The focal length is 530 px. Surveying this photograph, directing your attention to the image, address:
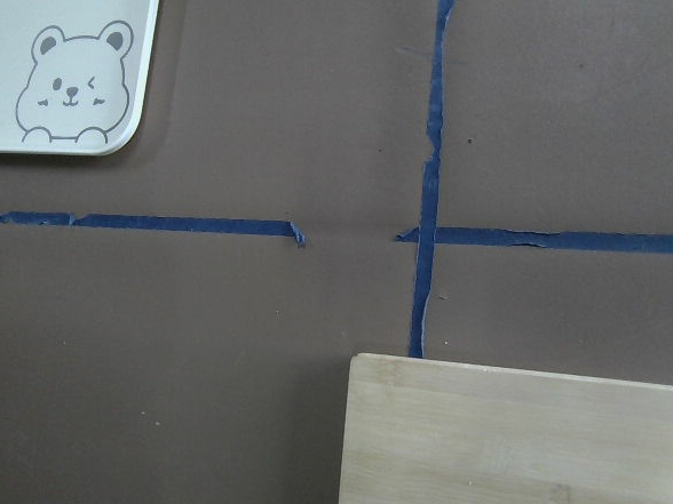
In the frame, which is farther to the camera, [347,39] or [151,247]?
[151,247]

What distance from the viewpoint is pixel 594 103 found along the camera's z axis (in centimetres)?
30.0

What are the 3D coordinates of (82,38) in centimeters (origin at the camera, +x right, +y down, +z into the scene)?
(-20.4, -17.2, 42.8)

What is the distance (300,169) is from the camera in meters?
0.353

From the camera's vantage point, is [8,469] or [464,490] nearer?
[464,490]

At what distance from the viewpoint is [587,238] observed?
29.2 centimetres

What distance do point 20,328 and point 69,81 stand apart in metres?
0.199

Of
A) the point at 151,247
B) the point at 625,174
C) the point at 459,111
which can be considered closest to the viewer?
the point at 625,174

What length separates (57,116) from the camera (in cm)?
42.4

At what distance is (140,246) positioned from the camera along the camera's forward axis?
385mm

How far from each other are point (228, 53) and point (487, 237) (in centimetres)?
22.7

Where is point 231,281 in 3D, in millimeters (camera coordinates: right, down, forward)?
(-71, 20, 358)

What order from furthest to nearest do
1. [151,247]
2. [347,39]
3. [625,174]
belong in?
[151,247] → [347,39] → [625,174]

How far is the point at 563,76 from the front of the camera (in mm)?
307

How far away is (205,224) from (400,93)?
159 millimetres

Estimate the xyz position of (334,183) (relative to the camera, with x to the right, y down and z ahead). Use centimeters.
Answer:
(-0.1, -4.5, 34.4)

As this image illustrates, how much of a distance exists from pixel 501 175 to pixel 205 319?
21.3 centimetres

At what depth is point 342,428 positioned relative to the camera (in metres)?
0.321

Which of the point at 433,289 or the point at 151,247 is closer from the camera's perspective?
the point at 433,289

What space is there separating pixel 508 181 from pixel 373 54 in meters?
0.123

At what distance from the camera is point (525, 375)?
281 mm

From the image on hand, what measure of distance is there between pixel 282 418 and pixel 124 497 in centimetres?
13.1

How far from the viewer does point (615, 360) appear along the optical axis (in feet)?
0.917
